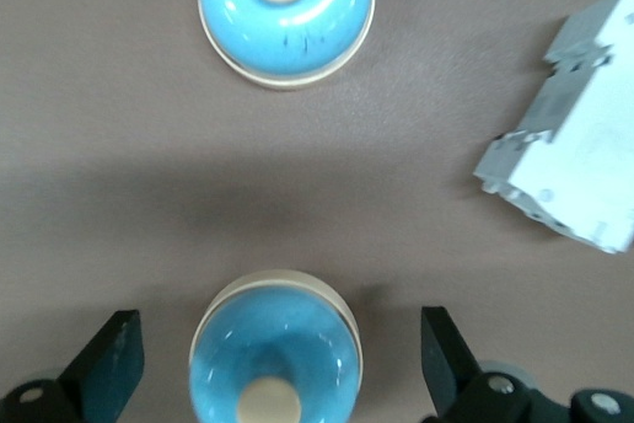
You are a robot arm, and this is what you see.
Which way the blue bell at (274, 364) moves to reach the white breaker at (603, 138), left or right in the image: right.
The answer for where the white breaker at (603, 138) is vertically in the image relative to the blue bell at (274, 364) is up.
